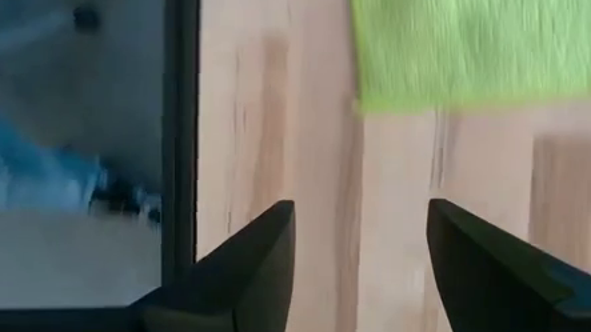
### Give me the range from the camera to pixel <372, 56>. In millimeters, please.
225 millimetres

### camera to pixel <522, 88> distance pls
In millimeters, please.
212 millimetres

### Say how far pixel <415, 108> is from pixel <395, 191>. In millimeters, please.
45 millimetres

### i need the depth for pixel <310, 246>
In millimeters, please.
243 millimetres

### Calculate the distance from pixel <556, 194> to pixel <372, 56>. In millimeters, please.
119 millimetres

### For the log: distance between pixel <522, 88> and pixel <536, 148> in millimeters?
32 millimetres

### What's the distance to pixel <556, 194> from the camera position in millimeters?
214 millimetres

